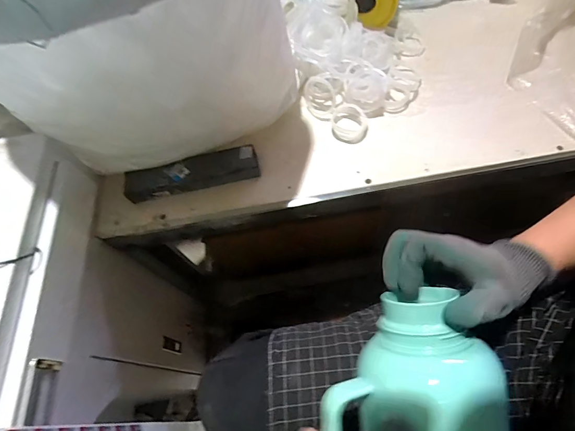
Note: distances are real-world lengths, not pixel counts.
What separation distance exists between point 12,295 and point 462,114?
70.0cm

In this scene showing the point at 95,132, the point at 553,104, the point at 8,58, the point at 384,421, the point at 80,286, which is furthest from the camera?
the point at 553,104

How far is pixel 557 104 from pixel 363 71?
0.363 meters

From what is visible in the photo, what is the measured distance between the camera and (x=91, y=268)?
0.523 m

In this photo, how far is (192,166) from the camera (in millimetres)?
544

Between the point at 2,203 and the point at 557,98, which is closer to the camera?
the point at 2,203

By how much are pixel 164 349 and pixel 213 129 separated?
44.5 centimetres

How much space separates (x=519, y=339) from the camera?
0.362m

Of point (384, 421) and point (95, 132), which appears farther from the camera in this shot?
point (95, 132)

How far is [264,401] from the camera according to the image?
36.3 cm

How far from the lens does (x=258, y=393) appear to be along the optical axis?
0.367 meters

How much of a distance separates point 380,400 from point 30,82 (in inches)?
16.59

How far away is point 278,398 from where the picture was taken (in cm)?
36.0

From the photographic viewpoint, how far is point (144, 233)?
1.792 ft

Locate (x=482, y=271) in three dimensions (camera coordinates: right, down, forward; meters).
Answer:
(0.180, 0.052, 0.298)

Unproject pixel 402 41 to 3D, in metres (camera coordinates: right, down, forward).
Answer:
(0.256, -0.385, 0.735)

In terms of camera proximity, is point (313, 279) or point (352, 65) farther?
point (313, 279)

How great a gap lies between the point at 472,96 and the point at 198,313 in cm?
78.9

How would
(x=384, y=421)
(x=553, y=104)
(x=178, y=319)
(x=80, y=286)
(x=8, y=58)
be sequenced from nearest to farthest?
1. (x=384, y=421)
2. (x=8, y=58)
3. (x=80, y=286)
4. (x=553, y=104)
5. (x=178, y=319)

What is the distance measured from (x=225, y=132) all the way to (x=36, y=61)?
22.7cm

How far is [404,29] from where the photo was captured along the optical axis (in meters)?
0.761

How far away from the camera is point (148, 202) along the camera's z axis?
0.554 meters

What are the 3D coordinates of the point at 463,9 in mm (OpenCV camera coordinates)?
(473, -553, 871)
